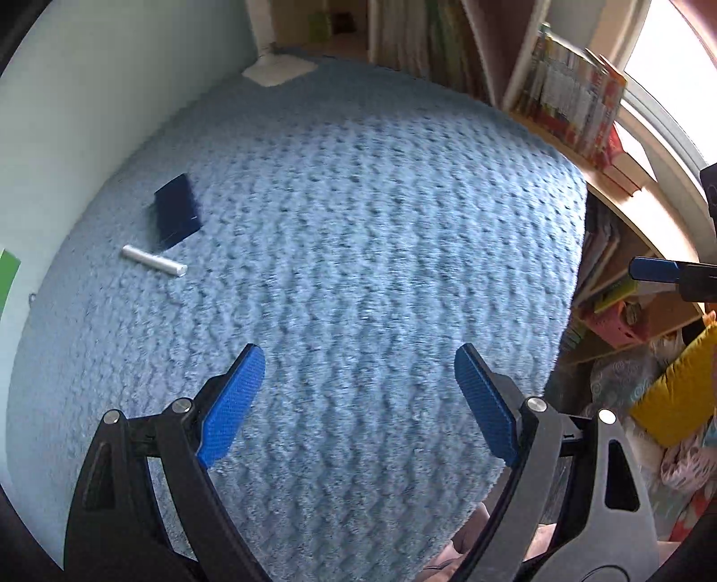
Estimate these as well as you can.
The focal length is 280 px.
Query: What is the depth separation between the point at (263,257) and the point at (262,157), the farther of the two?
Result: Roughly 5.2 cm farther from the camera.
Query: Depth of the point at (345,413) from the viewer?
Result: Looks like 19.1 cm.
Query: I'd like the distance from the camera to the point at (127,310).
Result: Maybe 21.9 cm.
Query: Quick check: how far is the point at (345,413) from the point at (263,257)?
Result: They're about 15.2 cm apart.
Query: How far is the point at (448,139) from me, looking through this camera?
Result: I'd estimate 30.4 cm.
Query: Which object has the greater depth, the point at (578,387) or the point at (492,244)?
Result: The point at (578,387).
